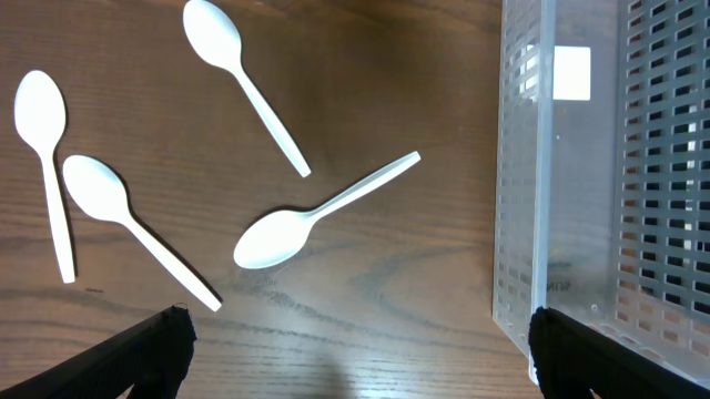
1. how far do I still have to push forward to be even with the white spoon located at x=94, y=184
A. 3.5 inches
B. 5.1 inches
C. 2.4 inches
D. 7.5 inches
D. 7.5 inches
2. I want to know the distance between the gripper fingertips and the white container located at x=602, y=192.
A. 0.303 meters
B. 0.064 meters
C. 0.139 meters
A. 0.303 meters
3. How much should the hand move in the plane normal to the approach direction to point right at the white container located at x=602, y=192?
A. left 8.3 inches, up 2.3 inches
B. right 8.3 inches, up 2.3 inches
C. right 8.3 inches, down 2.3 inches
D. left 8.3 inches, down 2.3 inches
C. right 8.3 inches, down 2.3 inches
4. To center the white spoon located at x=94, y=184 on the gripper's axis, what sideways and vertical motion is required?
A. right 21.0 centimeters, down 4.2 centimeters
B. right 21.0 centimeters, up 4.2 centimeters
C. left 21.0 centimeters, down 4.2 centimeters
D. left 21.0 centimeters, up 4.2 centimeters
C. left 21.0 centimeters, down 4.2 centimeters
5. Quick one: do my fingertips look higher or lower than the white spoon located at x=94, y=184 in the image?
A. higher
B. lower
B. lower
